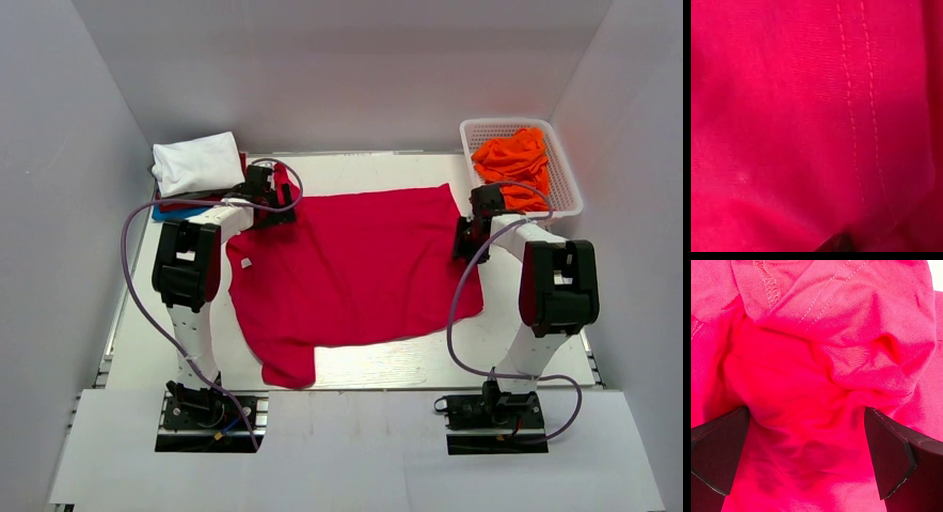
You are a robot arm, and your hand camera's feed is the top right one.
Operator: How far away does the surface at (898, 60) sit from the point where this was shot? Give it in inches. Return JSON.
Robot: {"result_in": 5.2}
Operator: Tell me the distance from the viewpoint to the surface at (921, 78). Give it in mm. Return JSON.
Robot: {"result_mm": 131}
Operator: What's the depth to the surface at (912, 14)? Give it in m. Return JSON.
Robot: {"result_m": 0.126}
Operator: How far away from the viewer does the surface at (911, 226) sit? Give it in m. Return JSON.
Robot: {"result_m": 0.146}
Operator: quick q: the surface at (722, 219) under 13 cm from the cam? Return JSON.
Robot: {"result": false}
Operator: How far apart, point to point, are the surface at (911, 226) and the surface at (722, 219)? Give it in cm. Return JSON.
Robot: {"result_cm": 6.0}
